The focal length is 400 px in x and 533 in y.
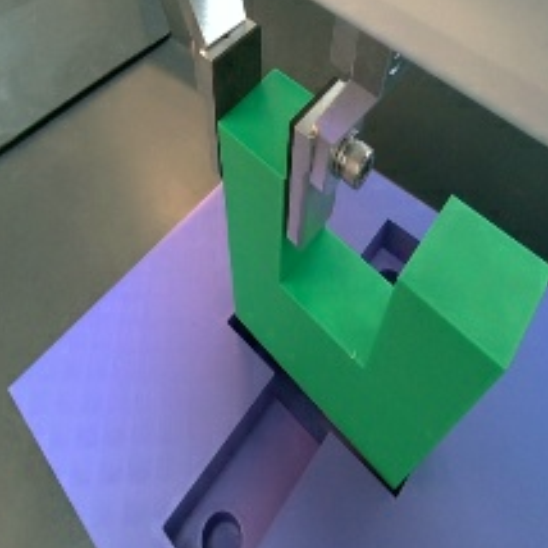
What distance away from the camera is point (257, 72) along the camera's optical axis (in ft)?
0.464

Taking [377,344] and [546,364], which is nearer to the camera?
[377,344]

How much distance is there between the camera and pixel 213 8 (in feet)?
0.406

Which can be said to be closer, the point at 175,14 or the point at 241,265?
the point at 241,265

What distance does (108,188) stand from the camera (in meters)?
0.342

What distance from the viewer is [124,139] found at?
375mm

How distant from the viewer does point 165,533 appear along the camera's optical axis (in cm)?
16.7

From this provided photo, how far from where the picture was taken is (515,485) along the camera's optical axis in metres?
0.181

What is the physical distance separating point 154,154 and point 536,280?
12.66 inches

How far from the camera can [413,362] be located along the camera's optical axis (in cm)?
12.7

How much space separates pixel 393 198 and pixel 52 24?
1.193 ft

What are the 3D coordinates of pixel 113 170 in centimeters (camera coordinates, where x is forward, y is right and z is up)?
(35.3, -14.6, 7.1)

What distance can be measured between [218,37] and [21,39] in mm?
358

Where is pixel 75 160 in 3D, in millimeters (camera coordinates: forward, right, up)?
(360, -186, 80)

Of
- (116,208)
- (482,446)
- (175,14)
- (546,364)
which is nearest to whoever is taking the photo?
(482,446)

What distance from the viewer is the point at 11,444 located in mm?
235

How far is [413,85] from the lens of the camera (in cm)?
31.4

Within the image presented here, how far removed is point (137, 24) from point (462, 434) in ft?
1.436

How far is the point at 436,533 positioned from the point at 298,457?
0.066m

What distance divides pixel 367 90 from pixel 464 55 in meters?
0.044

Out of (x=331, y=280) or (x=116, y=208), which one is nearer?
(x=331, y=280)

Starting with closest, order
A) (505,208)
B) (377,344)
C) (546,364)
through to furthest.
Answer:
(377,344) < (546,364) < (505,208)

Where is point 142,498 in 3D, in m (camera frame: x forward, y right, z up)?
(0.173, -0.059, -0.075)
